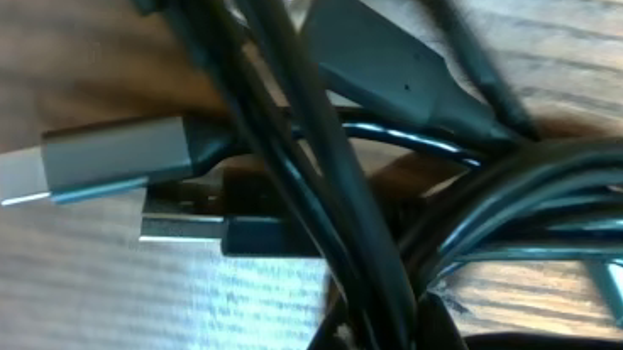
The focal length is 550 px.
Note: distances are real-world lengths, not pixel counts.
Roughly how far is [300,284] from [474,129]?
4.7cm

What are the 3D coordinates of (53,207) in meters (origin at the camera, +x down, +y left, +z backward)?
(0.005, 0.044, -0.105)

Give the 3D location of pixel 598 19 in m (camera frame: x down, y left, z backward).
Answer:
(-0.029, -0.053, -0.093)

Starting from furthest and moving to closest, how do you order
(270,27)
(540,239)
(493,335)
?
(493,335) > (540,239) > (270,27)

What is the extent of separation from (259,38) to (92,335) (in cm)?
7.2

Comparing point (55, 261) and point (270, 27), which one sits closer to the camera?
point (270, 27)

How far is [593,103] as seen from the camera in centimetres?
10.0

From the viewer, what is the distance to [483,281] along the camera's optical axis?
0.116 meters

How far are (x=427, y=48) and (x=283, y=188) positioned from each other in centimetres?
3.3

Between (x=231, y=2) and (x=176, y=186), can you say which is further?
(x=176, y=186)

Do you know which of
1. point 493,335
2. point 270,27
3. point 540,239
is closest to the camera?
point 270,27

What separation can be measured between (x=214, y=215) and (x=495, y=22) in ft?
0.198

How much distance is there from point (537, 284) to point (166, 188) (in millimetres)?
79

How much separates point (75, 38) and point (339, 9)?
0.042m

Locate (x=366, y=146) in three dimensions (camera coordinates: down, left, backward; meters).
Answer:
(-0.005, -0.010, -0.101)

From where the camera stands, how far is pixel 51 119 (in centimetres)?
9.8

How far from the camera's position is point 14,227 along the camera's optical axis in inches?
4.19

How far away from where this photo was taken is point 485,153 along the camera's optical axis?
0.322ft

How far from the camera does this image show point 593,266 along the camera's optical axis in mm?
115

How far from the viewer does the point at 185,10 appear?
0.081m

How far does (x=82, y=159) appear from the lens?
0.094m

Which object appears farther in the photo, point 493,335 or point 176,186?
point 493,335

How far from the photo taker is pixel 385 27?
0.087m
